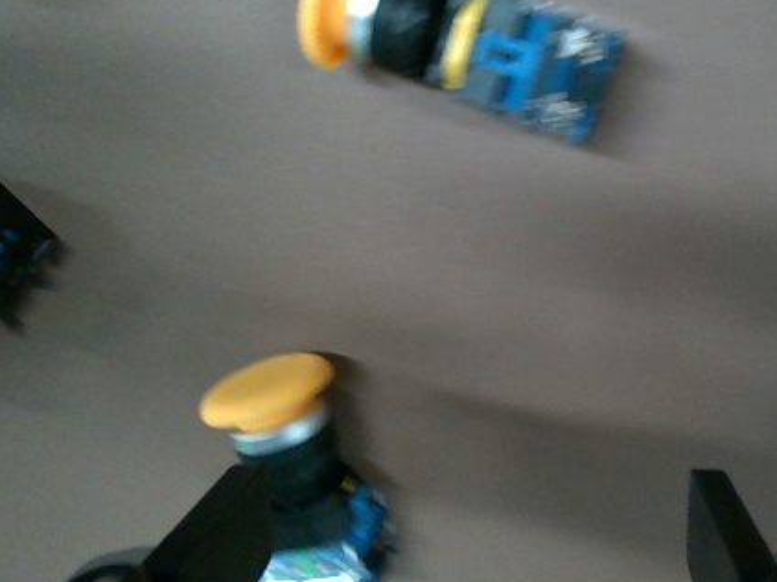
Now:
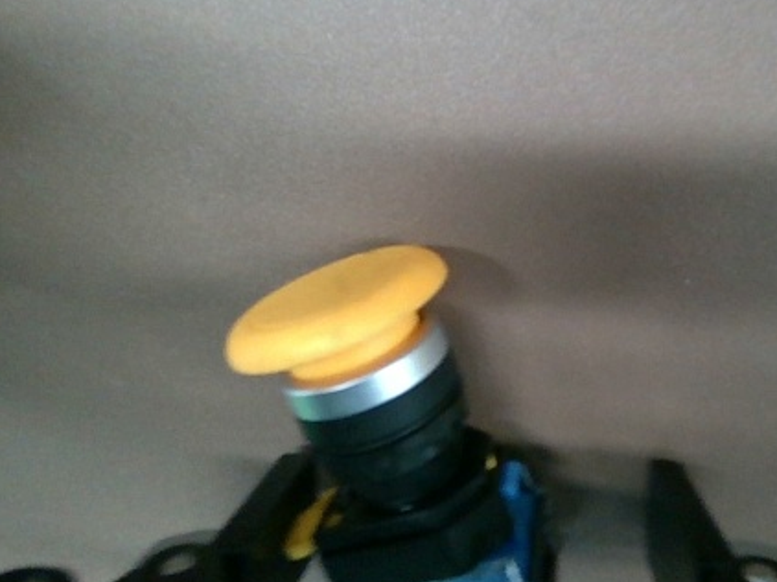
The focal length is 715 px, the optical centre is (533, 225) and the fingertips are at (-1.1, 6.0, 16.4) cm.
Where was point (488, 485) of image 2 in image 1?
[341, 498]
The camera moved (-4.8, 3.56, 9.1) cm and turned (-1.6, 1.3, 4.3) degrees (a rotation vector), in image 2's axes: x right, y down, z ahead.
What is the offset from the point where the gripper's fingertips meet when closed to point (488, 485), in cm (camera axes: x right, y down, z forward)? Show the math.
In image 1: (341, 498)
Lens distortion: small
Without the rotation = (341, 498) rotated by (1.6, -1.3, -4.3) degrees = (346, 491)
Shift in x = 346 - 488 = -142 px
Pixels from centre = 346 - 533 = -187 px
Depth = (focal length * move right - pixels from centre * move ahead) / shift = (715 * (-4.8) - (-187) * 9.1) / (-142) = (-3432 - (-1701.7)) / (-142) = -1730.3 / (-142) = 12.2 cm
Right of the camera = (x - centre x) * depth / focal length = (488 - 533) * 12.2 / 715 = -0.8 cm
Down from the camera = (y - centre y) * depth / focal length = (485 - 225) * 12.2 / 715 = 4.4 cm
From the fingertips = (right, down, depth) - fingertips = (-0.8, 4.4, 12.2) - (-1.1, 6.0, 16.4) = (0.3, -1.6, -4.2) cm
Between the fingers? no
